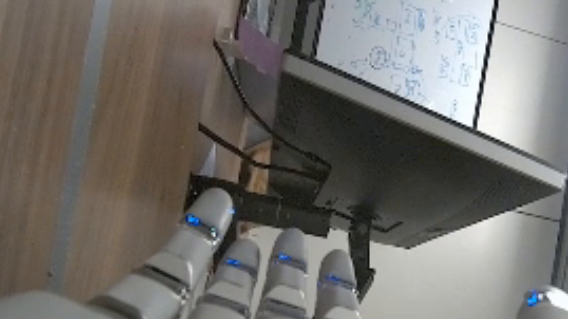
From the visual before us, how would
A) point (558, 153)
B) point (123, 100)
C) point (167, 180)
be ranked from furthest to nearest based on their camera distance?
point (558, 153) → point (167, 180) → point (123, 100)

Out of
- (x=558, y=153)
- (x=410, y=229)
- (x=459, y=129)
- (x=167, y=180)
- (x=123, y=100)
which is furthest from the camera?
(x=558, y=153)

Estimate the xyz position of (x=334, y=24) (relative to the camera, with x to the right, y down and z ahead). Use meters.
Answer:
(0.197, -0.432, 1.765)

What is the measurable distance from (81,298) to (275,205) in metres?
0.30

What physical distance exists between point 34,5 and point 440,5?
174.9 cm

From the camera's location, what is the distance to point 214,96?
31.75 inches

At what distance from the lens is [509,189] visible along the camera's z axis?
1.882 ft

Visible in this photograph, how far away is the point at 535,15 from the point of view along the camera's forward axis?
2453mm

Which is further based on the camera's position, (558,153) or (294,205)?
(558,153)

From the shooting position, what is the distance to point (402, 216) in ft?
2.48

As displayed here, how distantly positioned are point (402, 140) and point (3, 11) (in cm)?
44.7

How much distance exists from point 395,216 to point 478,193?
184 millimetres

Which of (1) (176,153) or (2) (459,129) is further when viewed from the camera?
(2) (459,129)

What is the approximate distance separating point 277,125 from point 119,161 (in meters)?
0.34

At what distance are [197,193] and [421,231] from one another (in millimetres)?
424

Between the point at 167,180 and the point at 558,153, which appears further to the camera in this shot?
the point at 558,153

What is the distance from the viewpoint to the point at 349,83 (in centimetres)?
54.9

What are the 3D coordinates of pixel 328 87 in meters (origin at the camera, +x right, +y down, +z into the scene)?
(0.054, -0.071, 0.544)

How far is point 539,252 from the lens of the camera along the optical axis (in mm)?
2208

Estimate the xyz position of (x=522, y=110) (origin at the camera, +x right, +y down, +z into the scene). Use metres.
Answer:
(1.266, -0.245, 2.365)

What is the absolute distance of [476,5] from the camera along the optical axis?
5.767 feet

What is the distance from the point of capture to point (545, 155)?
2317mm

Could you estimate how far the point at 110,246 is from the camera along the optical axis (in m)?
0.33
